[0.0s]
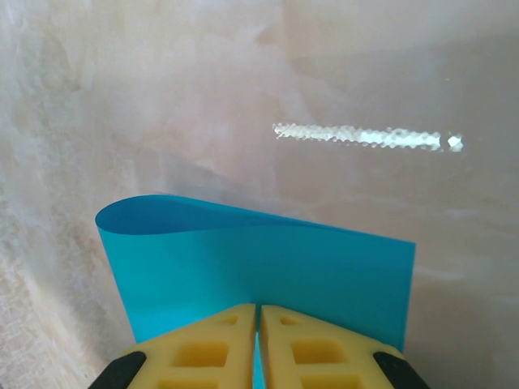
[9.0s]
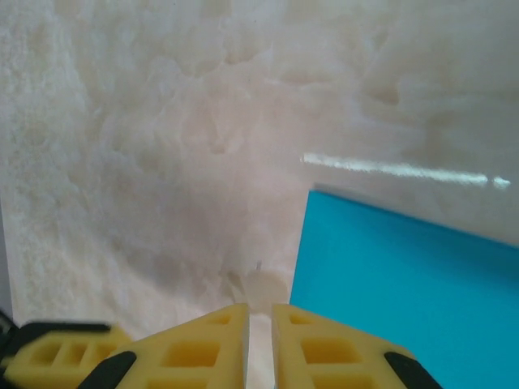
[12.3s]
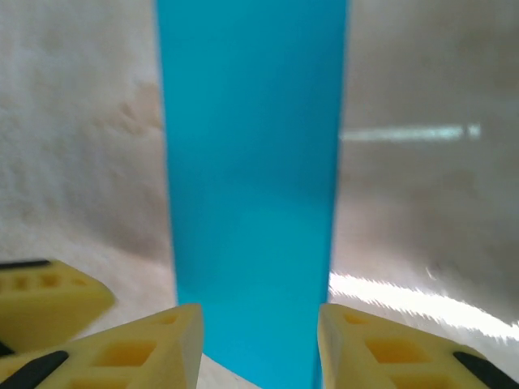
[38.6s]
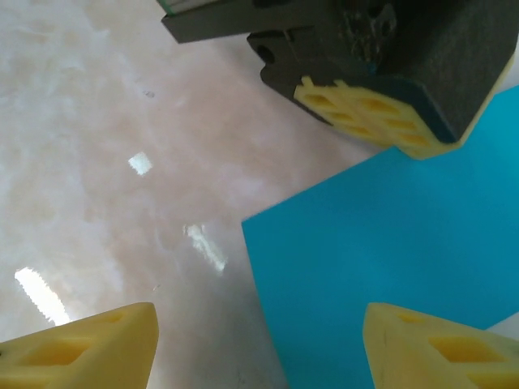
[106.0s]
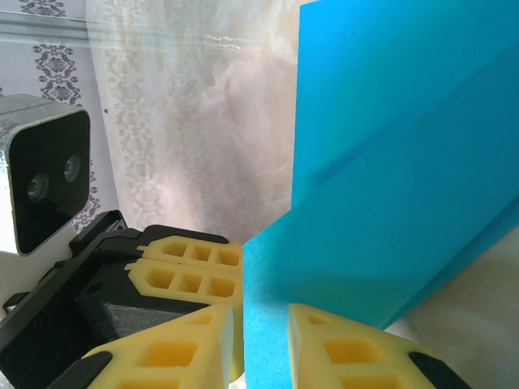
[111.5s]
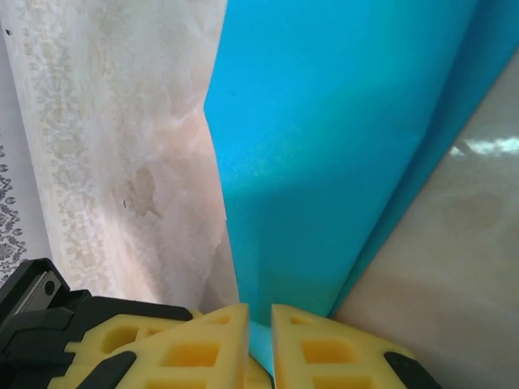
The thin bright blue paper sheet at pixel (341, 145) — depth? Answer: Close to 0.071 m.
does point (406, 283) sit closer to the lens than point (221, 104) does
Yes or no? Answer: yes
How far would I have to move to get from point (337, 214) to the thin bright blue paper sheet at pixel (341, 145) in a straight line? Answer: Roughly 0.016 m in a straight line.
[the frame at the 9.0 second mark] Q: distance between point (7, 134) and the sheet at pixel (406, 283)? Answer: 0.495 m
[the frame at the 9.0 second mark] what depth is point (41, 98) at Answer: Roughly 0.317 m.
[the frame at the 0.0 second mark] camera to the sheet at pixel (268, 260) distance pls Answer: Roughly 0.084 m from the viewpoint.
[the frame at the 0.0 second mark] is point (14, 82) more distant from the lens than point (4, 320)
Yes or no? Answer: no
